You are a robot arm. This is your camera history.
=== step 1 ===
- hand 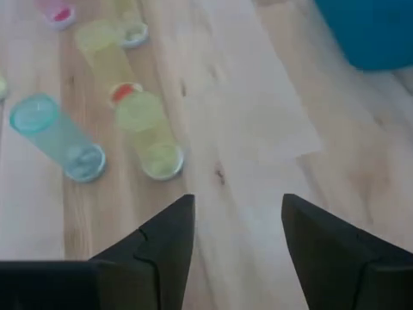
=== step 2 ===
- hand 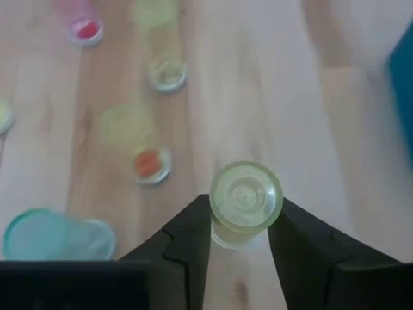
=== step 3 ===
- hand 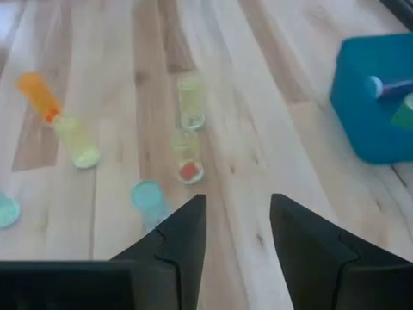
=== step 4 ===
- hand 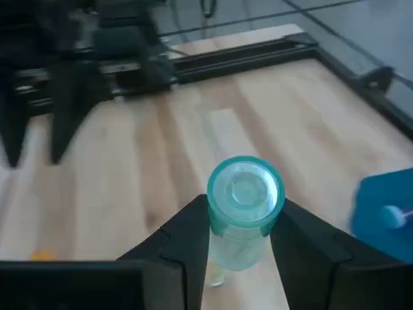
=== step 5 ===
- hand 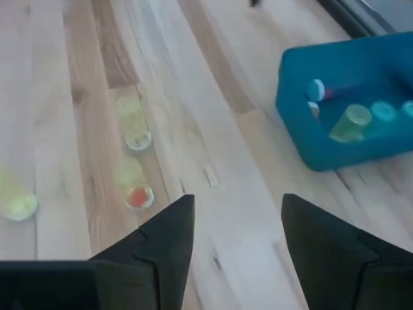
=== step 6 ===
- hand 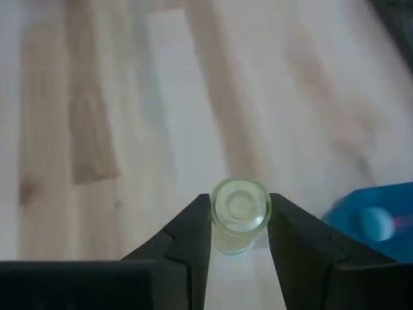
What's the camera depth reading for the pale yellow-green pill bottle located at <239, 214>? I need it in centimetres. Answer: 9.5 cm.
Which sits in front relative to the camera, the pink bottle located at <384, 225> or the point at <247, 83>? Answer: The pink bottle located at <384, 225>.
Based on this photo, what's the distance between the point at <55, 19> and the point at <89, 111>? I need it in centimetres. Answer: 12.0 cm.
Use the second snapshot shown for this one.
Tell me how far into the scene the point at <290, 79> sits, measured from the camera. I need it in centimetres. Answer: 20.4 cm.
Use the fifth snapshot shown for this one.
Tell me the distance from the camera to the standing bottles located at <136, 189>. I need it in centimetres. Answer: 27.0 cm.
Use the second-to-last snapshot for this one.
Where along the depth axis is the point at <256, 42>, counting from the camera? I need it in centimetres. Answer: 39.8 cm.
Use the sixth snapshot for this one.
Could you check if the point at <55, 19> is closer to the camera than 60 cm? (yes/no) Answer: Yes.
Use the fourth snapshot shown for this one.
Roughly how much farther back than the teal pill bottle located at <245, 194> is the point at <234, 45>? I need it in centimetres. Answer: 55.4 cm.
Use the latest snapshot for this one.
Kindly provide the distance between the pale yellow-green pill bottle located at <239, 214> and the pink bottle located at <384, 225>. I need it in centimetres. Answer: 17.0 cm.
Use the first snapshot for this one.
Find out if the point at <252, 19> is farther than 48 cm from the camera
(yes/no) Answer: No.
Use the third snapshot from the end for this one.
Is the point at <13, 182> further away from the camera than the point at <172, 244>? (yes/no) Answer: Yes.
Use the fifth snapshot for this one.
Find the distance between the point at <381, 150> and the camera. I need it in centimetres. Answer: 27.2 cm.
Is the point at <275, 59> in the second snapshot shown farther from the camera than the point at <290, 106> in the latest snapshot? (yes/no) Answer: No.
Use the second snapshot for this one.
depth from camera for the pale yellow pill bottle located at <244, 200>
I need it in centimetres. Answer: 8.6 cm.
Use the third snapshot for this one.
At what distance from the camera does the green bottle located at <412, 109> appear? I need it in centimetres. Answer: 23.9 cm.
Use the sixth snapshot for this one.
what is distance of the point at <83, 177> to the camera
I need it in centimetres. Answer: 23.7 cm.
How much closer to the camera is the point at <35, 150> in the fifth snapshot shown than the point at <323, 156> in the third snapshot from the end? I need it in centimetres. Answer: 10.4 cm.
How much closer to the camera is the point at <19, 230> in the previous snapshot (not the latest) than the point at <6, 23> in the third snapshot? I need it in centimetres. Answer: 19.3 cm.
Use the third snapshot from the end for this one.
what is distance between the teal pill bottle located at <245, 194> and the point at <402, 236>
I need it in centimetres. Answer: 31.8 cm.
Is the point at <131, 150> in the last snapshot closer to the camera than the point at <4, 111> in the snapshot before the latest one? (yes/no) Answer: Yes.
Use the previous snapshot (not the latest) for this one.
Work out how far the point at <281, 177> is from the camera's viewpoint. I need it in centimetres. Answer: 28.9 cm.
